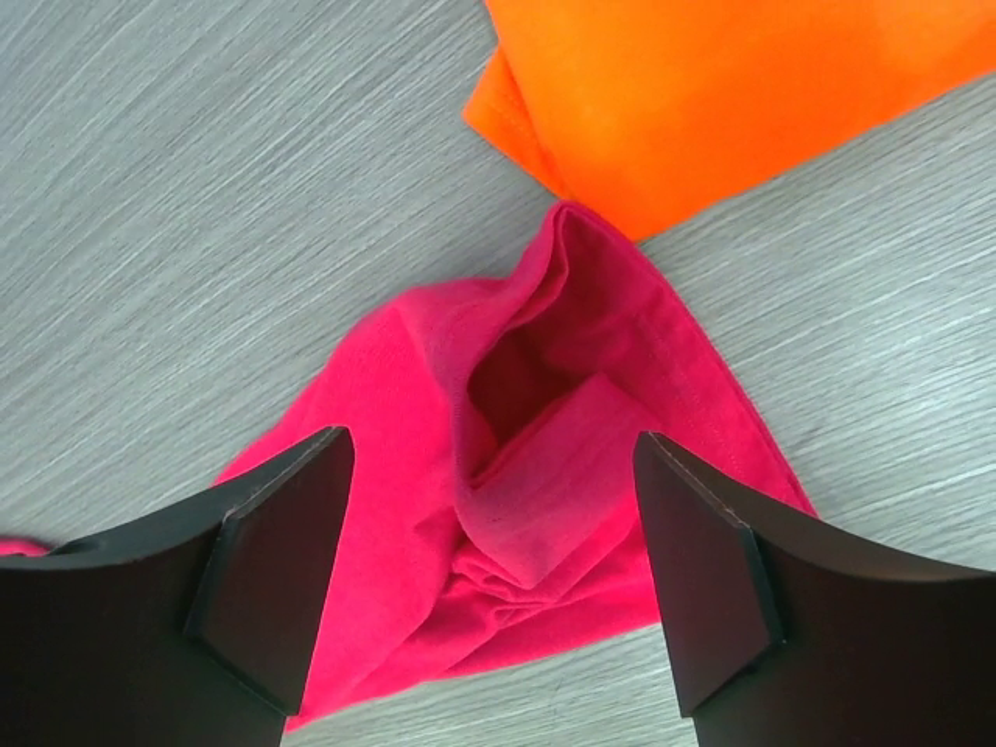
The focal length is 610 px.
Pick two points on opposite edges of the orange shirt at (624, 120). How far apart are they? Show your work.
Physical size ≈ 15.0 cm
Edges: (466, 120), (890, 120)
Size in pixels = 890 − 466 = 424 px
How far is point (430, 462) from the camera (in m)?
0.235
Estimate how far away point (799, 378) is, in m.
0.225
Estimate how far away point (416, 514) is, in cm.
24.2
